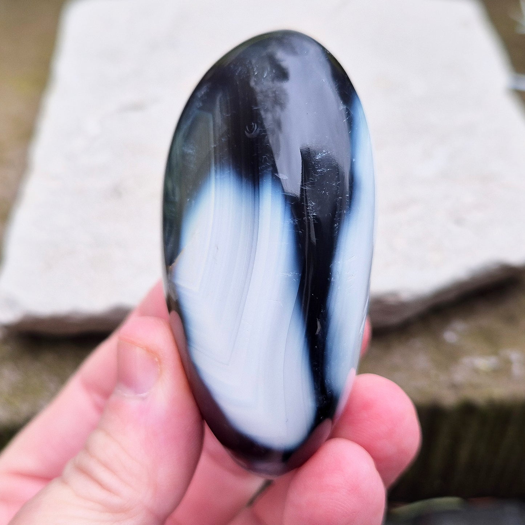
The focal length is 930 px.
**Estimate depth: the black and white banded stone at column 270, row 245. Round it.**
17 centimeters

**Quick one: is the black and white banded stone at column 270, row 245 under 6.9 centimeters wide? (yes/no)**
yes

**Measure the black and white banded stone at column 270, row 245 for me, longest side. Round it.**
8 centimeters

